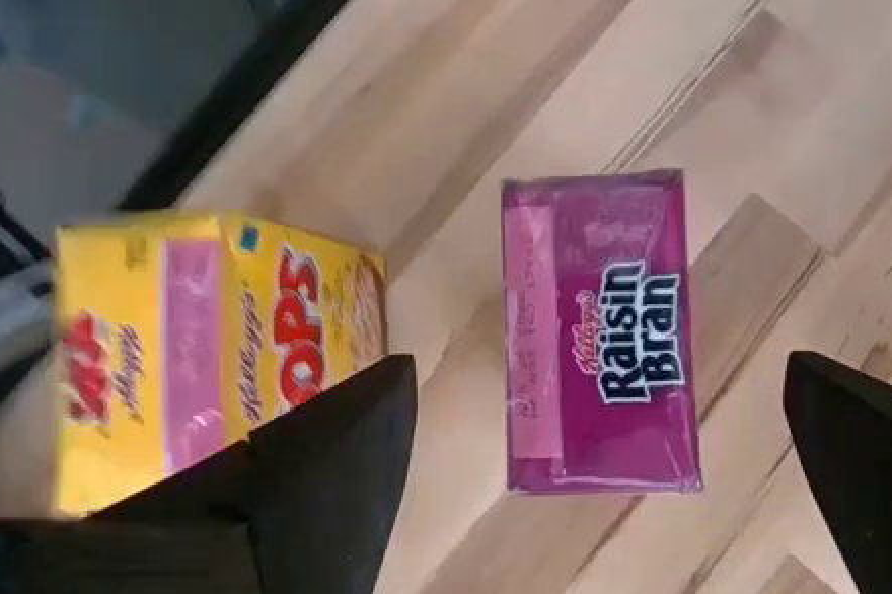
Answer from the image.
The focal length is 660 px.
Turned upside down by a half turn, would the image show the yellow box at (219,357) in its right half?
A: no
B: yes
B
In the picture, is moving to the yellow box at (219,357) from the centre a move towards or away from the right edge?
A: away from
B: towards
A
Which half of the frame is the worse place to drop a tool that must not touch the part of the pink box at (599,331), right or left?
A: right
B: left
A
